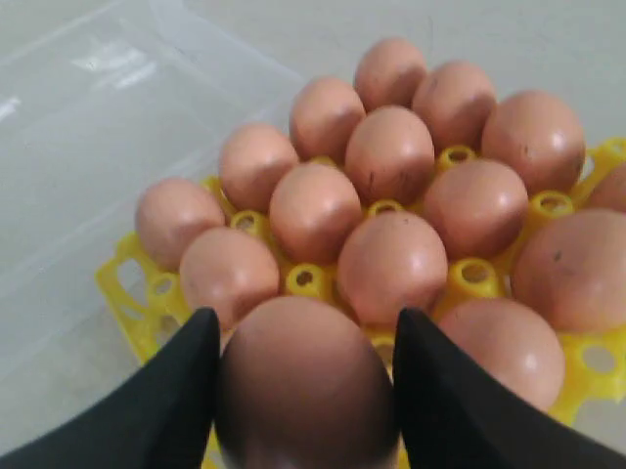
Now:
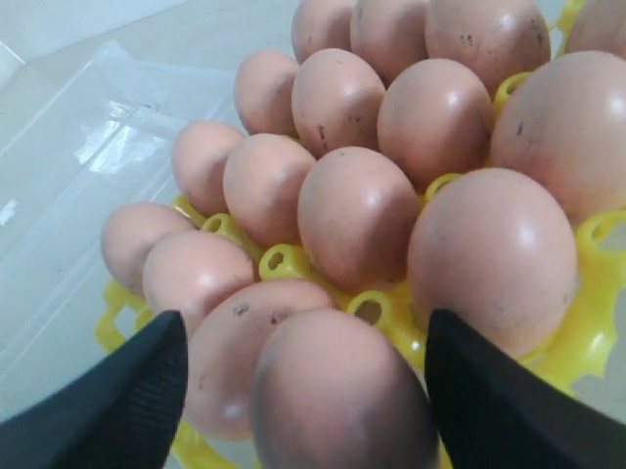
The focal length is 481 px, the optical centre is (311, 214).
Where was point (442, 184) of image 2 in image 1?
[470, 266]
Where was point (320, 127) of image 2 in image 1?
[372, 172]
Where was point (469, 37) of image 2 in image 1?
[525, 148]
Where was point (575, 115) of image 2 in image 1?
[605, 263]
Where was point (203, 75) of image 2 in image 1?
[255, 65]
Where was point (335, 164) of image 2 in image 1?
[397, 228]
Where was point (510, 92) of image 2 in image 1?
[543, 205]
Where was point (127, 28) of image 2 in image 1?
out of view
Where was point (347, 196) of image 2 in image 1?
[399, 259]
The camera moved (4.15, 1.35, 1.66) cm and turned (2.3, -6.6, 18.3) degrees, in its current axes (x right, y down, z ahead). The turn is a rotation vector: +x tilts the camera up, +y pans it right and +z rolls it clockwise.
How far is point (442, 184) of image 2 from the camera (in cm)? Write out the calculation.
Match in image 1: (470, 266)
Lens distortion: small
With the camera's turn undone = (470, 266) rotated by (-2.3, 6.6, -18.3) degrees = (546, 224)
Disparity in x = 546 - 442 = 104 px
Pixels from centre = 546 - 311 = 235 px
Depth = (focal length * move right - pixels from centre * move ahead) / disparity = (481 * 4.15 - 235 * 1.66) / 104 = (1996.15 - 390.1) / 104 = 1606.05 / 104 = 15.4 cm
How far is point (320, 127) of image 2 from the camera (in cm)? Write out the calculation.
Match in image 1: (372, 172)
Lens distortion: small
With the camera's turn undone = (372, 172) rotated by (-2.3, 6.6, -18.3) degrees = (414, 164)
Disparity in x = 414 - 320 = 94 px
Pixels from centre = 414 - 311 = 103 px
Depth = (focal length * move right - pixels from centre * move ahead) / disparity = (481 * 4.15 - 103 * 1.66) / 94 = (1996.15 - 170.98) / 94 = 1825.17 / 94 = 19.4 cm
